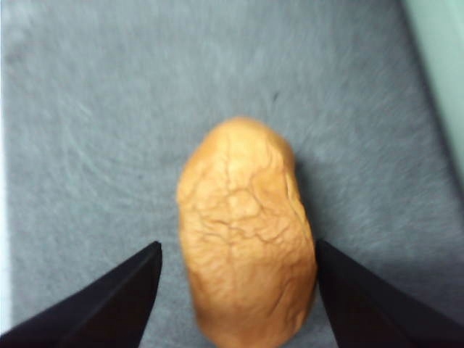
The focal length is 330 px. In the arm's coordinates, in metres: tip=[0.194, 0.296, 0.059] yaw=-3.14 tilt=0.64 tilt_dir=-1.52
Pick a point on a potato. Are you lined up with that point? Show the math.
Potato: at (246, 232)
Spot straight below the gripper: (240, 251)
Offset right in the image ≈ 0.002 m
Offset up in the image ≈ 0.006 m
Image right, in the arm's axes = (cos(yaw), sin(yaw)) = (cos(-3.14), sin(-3.14)) = (-1.000, -0.002)
Image up, in the arm's axes = (-sin(yaw), cos(yaw)) = (0.002, -1.000)
Move = offset right * image right + offset up * image up = 0.002 * (-1.000, -0.002) + 0.006 * (0.002, -1.000) = (-0.002, -0.006) m
Goal = tip + move = (0.194, 0.296) + (-0.002, -0.006) = (0.192, 0.290) m
Length of the move = sqrt((-0.002)^2 + (-0.006)^2) = 0.006 m
Lined up (within 0.02 m)? 0.006 < 0.02, so yes
